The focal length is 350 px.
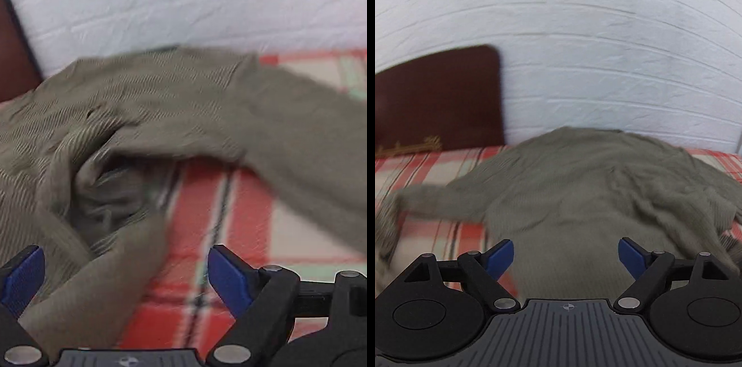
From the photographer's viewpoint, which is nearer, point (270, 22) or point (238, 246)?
point (238, 246)

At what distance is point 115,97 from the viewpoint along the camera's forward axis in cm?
45.6

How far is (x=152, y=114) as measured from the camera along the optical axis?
0.392 meters

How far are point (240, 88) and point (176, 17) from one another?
228 millimetres

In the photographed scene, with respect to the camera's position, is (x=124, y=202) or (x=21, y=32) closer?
(x=124, y=202)

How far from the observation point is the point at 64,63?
0.617m

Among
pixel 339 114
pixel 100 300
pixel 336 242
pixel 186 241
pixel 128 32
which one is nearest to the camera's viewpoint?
pixel 100 300

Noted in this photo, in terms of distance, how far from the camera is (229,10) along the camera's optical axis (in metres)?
0.483

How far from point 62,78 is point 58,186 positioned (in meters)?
0.340

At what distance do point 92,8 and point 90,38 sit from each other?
0.057 metres

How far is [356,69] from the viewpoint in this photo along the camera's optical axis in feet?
1.226

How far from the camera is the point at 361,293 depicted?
8.6 centimetres

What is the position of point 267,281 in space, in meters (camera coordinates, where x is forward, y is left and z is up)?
(0.098, -0.025, -0.028)

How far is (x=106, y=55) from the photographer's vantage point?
0.584 metres

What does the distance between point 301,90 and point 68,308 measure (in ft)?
0.946

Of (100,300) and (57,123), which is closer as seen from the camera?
(100,300)

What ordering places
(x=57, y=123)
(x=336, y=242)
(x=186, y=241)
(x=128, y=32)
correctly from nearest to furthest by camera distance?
(x=336, y=242) → (x=186, y=241) → (x=57, y=123) → (x=128, y=32)

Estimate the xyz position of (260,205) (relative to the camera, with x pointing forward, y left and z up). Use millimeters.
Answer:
(273, -60, -17)

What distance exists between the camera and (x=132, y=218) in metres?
0.275

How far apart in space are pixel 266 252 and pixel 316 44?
14.79 inches

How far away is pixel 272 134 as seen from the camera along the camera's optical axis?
29.9 cm

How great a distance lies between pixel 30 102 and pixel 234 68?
13.42 inches

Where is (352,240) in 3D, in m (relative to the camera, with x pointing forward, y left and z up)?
(0.221, -0.116, -0.039)
